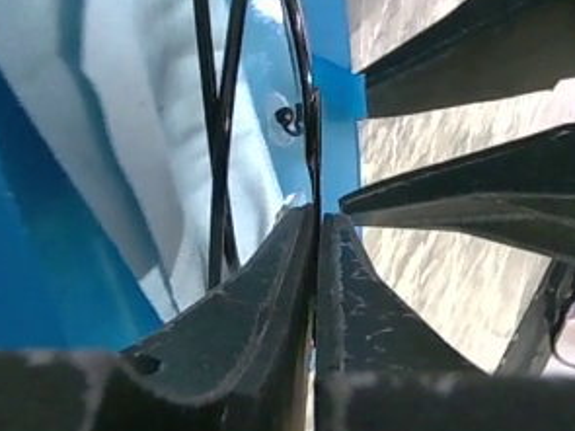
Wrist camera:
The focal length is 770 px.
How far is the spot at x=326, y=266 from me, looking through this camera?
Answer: 11.3 cm or so.
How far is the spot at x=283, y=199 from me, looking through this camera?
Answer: 18.7 cm or so.
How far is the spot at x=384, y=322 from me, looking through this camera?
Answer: 9.1 cm or so.
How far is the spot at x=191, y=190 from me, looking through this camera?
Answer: 15.9 cm or so.
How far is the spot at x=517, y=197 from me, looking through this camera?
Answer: 15.9 cm or so.
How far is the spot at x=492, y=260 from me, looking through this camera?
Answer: 43.1 cm or so.
